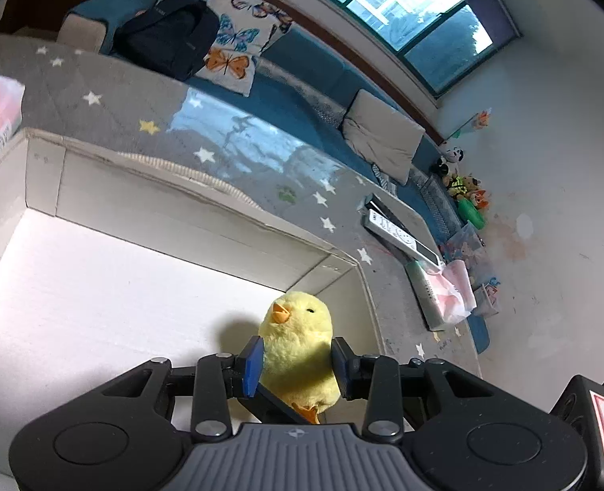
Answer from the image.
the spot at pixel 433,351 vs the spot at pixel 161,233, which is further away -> The spot at pixel 433,351.
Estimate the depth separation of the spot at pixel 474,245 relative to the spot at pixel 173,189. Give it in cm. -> 155.5 cm.
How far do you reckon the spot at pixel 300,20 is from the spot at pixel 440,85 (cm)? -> 173.0 cm.
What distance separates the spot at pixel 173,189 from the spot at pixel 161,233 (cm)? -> 4.0 cm.
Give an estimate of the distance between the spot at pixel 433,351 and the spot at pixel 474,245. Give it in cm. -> 163.9 cm.
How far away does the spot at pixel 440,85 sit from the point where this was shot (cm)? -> 250.0 cm.
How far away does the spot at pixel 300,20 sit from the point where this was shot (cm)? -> 154.0 cm.
